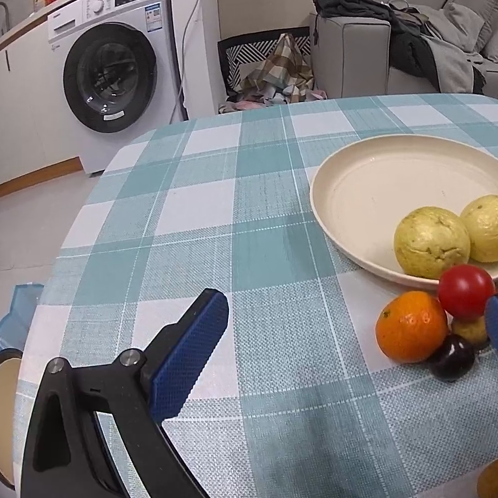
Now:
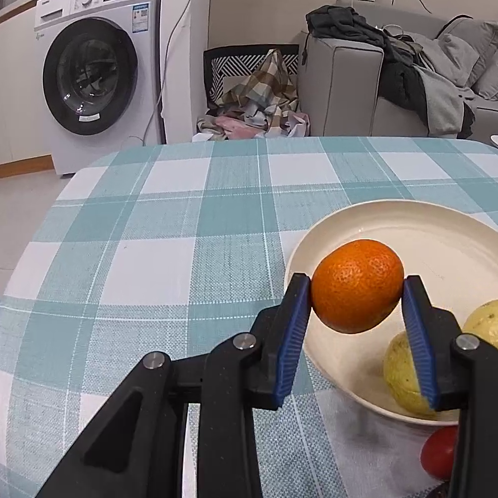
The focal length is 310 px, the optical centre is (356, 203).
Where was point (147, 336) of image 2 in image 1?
[198, 250]
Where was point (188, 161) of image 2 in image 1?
[221, 127]
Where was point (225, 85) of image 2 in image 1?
[241, 72]
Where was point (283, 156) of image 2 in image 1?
[305, 116]
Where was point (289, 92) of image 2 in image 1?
[304, 72]
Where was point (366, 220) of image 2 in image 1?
[375, 152]
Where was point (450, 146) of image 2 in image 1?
[454, 99]
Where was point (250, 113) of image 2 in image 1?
[269, 95]
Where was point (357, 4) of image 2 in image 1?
out of view
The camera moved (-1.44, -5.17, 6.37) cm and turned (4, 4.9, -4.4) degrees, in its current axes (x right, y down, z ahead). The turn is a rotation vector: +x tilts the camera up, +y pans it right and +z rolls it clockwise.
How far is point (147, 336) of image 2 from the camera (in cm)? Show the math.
Same point in image 1: (198, 250)
Lens distortion: too large to triangulate
Depth by eye ~ 17.9 cm
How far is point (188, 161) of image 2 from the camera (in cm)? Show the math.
Same point in image 1: (221, 127)
Lens distortion: too large to triangulate
Depth by eye ~ 39.7 cm
